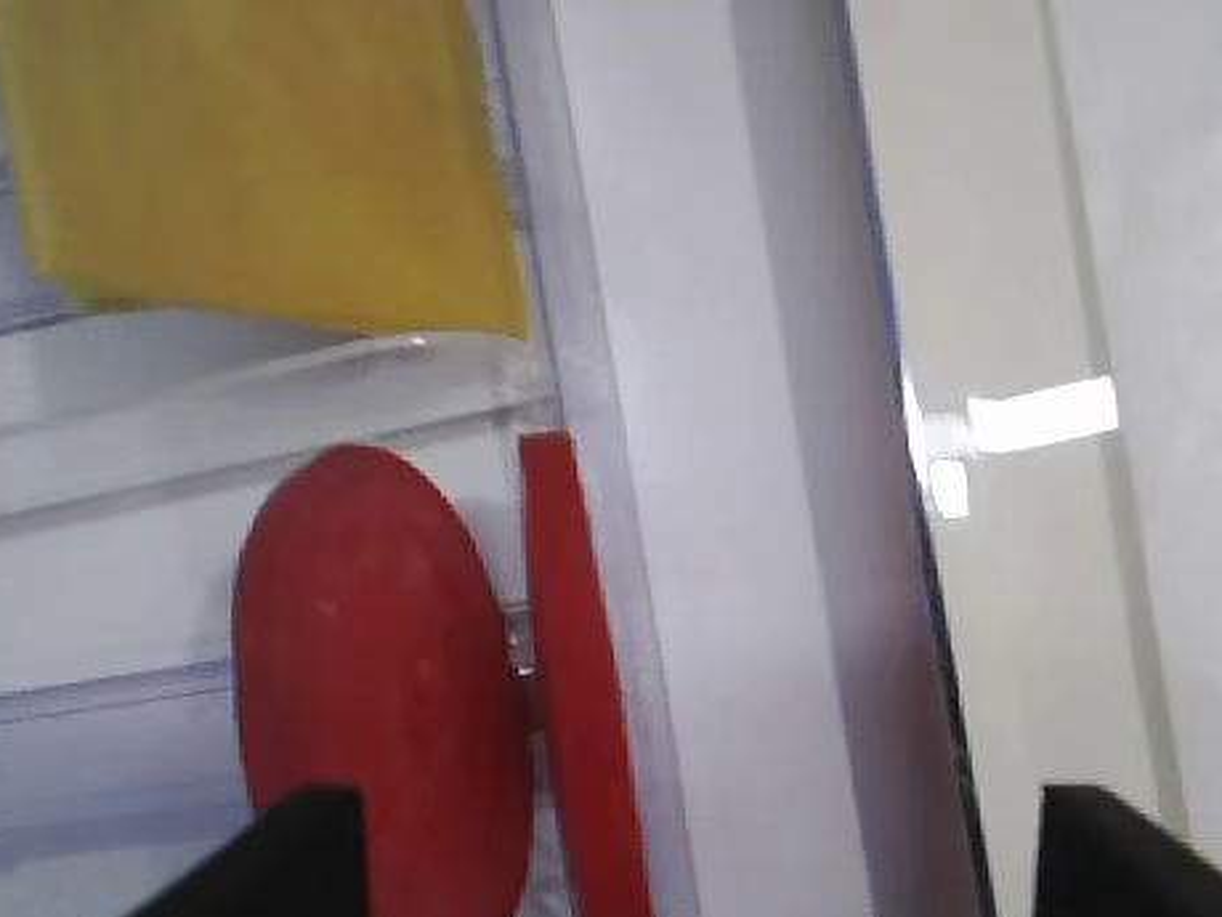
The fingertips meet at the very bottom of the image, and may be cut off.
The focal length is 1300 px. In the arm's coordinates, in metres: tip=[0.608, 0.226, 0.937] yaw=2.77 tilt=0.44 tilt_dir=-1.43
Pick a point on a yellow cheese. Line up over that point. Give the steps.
Yellow cheese: pixel (253, 158)
Where the gripper would land: (843, 736)
Offset right in the picture ≈ -0.078 m
Offset up in the picture ≈ 0.090 m
Picture right, in the arm's axes = (cos(yaw), sin(yaw)) = (cos(2.77), sin(2.77)) = (-0.932, 0.363)
Picture up, in the arm's axes = (-sin(yaw), cos(yaw)) = (-0.363, -0.932)
Move = offset right · picture right + offset up · picture up = -0.078 · (-0.932, 0.363) + 0.090 · (-0.363, -0.932) = (0.040, -0.112) m
Target = tip + move = (0.608, 0.226) + (0.040, -0.112) = (0.648, 0.114) m
Length of the move = √(0.040² + (-0.112)²) = 0.119 m
Lined up before the move (within 0.02 m)? 0.119 ≥ 0.02, so no
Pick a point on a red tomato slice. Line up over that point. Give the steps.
Red tomato slice: pixel (370, 644)
Where the gripper would land: (843, 736)
Offset right in the picture ≈ -0.063 m
Offset up in the picture ≈ 0.019 m
Picture right, in the arm's axes = (cos(yaw), sin(yaw)) = (cos(2.77), sin(2.77)) = (-0.932, 0.363)
Picture up, in the arm's axes = (-sin(yaw), cos(yaw)) = (-0.363, -0.932)
Move = offset right · picture right + offset up · picture up = -0.063 · (-0.932, 0.363) + 0.019 · (-0.363, -0.932) = (0.052, -0.041) m
Target = tip + move = (0.608, 0.226) + (0.052, -0.041) = (0.660, 0.185) m
Length of the move = √(0.052² + (-0.041)²) = 0.066 m
Lined up before the move (within 0.02 m)? 0.066 ≥ 0.02, so no
